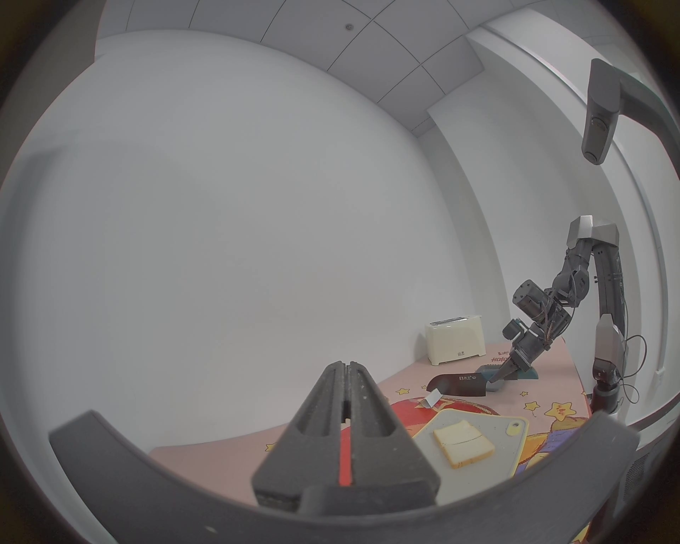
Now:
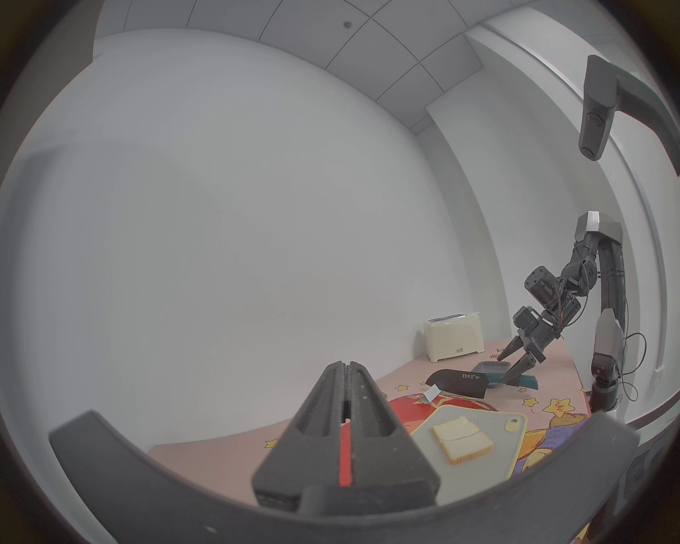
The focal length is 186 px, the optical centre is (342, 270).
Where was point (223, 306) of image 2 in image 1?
[224, 309]
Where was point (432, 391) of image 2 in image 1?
[433, 395]
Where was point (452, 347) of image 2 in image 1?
[453, 350]
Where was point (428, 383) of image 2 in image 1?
[430, 387]
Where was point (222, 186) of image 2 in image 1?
[224, 188]
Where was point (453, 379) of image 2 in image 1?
[453, 380]
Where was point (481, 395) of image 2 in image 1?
[481, 396]
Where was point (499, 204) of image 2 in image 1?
[501, 207]
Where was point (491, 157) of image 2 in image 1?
[493, 160]
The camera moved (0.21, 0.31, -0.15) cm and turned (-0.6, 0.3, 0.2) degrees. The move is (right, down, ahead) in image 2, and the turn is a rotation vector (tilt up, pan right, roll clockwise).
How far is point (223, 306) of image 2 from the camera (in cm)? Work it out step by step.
Same point in image 1: (224, 309)
Lens distortion: too large to triangulate
Depth by eye ≈ 38.3 cm
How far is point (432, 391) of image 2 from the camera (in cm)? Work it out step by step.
Same point in image 1: (433, 395)
Lens distortion: too large to triangulate
Depth by eye ≈ 39.9 cm
